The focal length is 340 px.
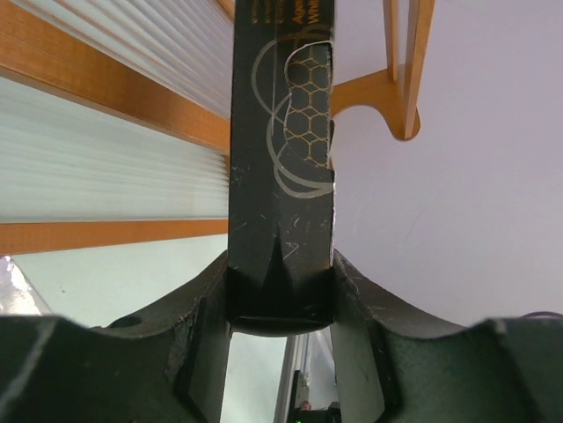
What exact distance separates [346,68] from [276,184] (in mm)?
492

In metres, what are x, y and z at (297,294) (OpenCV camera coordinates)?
(0.005, 0.028, 0.119)

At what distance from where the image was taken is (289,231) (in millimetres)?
119

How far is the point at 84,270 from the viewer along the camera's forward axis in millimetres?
278

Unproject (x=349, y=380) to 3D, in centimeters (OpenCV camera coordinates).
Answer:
(1.8, 4.7, 9.6)

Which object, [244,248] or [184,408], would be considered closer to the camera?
[184,408]

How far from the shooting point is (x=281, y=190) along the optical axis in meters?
0.12

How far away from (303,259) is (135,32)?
0.40 m

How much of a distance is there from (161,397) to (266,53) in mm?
107

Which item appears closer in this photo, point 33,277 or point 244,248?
point 244,248

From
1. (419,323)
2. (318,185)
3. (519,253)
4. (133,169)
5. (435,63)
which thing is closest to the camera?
(419,323)

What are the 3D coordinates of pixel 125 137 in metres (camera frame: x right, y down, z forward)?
(-0.162, -0.078, 0.347)

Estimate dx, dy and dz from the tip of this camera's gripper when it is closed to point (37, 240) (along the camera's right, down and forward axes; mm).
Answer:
(-163, 0, 78)

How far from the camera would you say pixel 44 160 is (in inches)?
10.23

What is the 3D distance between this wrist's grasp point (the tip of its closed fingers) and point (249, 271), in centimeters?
3.1

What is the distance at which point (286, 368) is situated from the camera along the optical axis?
648 mm

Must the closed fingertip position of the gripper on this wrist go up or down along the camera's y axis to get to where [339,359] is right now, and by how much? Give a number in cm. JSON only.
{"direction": "down", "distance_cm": 2.9}

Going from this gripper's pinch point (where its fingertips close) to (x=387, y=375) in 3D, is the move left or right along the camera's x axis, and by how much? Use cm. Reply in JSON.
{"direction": "right", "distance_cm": 2.0}

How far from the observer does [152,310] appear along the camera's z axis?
0.08 metres

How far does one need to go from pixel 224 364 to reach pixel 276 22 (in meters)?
0.12

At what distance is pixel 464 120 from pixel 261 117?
55.8cm

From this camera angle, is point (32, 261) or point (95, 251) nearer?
point (32, 261)

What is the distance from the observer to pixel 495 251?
0.71 metres

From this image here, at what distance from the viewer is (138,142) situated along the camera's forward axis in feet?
1.20

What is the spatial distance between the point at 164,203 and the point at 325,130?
31.0 cm

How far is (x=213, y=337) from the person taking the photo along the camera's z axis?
0.324 feet

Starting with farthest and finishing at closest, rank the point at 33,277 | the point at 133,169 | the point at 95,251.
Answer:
the point at 133,169, the point at 95,251, the point at 33,277
